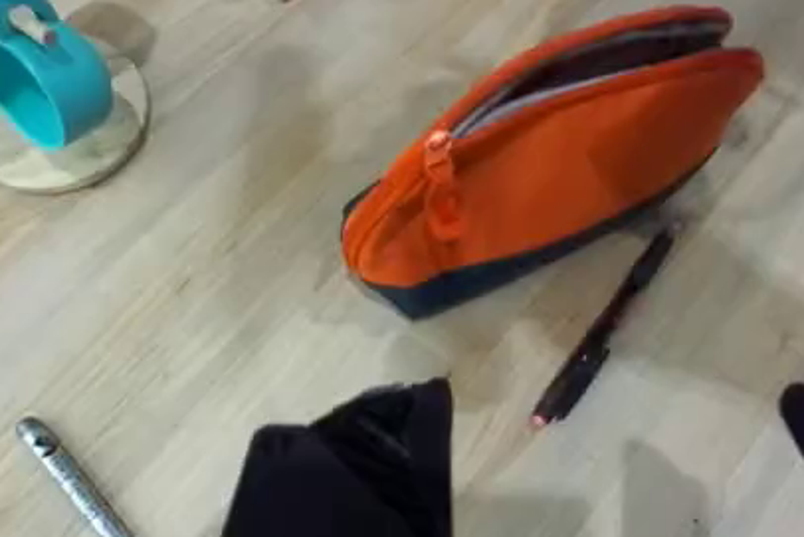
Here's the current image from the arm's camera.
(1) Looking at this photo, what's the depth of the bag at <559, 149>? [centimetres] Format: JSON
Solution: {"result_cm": 33.0}
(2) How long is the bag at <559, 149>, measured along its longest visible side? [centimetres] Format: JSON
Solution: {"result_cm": 21.9}
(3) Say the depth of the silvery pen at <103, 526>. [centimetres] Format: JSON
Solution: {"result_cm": 33.7}
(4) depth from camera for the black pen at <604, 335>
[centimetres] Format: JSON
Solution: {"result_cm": 38.3}
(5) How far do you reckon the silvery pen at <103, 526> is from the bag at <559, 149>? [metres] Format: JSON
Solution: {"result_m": 0.274}
